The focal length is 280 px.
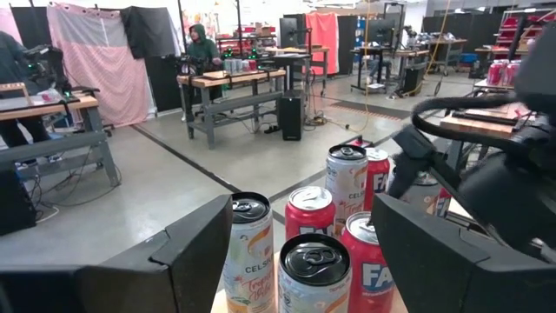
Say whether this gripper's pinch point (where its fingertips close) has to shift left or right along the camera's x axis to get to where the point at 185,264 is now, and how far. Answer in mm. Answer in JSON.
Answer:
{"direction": "left", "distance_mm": 32}

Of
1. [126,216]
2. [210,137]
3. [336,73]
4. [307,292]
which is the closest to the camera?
[307,292]

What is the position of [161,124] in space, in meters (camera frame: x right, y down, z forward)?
(-1.974, -0.568, 4.671)

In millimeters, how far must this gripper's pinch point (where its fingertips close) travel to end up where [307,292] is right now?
112

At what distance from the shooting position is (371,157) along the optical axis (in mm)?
461

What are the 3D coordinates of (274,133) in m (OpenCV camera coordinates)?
(-0.081, -0.362, 4.020)

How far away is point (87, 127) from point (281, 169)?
189.7 centimetres

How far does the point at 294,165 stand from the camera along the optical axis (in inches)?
119.49

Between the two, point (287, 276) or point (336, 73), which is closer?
point (287, 276)

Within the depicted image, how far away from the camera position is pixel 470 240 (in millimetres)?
68

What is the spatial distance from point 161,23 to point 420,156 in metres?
5.222

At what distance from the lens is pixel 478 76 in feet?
18.485

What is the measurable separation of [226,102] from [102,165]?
1.571 metres

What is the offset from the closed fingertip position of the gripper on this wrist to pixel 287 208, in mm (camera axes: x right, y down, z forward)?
(-1, 42, 242)

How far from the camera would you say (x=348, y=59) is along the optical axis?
240.17 inches

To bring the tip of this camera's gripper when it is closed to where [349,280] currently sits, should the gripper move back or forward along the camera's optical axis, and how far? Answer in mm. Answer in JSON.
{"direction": "forward", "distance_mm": 94}

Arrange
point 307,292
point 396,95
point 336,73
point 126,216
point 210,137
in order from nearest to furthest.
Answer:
point 307,292, point 126,216, point 210,137, point 396,95, point 336,73

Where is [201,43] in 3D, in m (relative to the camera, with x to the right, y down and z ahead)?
(-0.969, -1.427, 3.452)

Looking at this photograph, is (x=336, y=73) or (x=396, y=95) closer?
(x=396, y=95)

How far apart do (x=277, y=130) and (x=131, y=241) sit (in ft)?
8.351

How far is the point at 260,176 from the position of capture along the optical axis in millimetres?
2837

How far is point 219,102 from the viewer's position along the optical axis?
353.6 centimetres

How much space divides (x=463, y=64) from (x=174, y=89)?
18.729 feet

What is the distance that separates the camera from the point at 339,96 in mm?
5482

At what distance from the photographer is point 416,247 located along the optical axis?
3.07 inches

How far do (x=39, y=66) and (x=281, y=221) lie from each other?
8.340 feet

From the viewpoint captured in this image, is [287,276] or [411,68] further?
[411,68]
